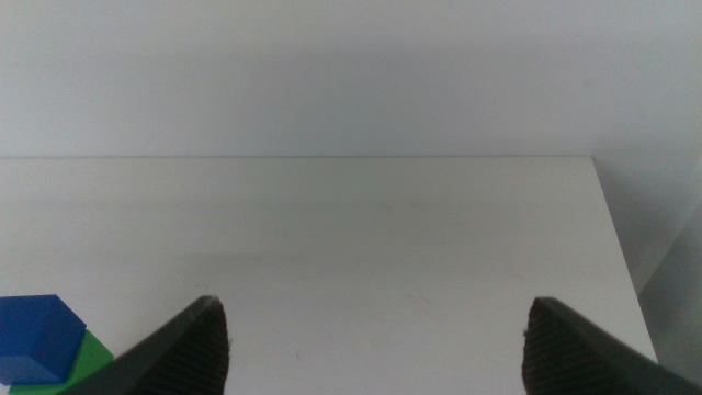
Estimate the distance between the camera and the blue cube @ (40, 336).
14.3 inches
What lateral offset separates the blue cube @ (40, 336) from the gripper's fingertips?
9.2 inches to the left
